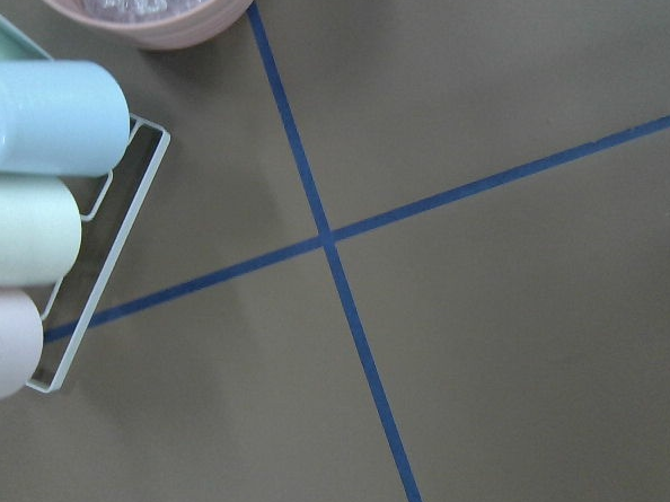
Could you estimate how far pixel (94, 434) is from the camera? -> about 421 millimeters
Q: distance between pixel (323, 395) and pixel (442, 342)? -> about 104 millimeters
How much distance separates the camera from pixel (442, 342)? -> about 418 millimeters
